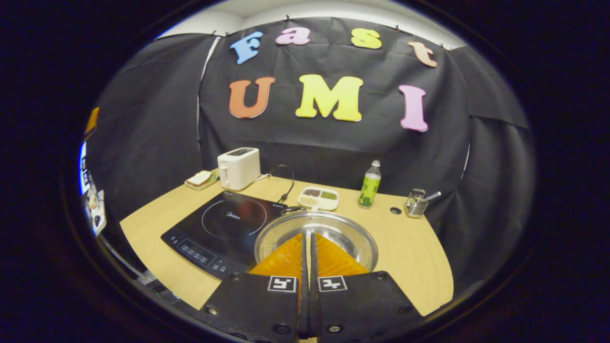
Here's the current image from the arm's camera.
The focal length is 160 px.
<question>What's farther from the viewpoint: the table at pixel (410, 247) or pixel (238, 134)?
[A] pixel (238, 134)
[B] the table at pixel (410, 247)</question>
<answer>[A]</answer>
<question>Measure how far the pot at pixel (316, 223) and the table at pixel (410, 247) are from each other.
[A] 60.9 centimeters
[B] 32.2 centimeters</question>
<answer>[B]</answer>
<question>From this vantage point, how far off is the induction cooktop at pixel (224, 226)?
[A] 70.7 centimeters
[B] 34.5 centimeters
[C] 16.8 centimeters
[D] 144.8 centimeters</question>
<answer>[B]</answer>
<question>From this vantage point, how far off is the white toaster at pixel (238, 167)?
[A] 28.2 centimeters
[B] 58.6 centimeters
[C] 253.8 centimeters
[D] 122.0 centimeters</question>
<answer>[B]</answer>
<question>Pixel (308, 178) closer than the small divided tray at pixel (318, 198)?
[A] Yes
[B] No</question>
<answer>[B]</answer>
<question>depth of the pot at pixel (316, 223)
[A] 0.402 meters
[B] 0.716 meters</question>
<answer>[A]</answer>
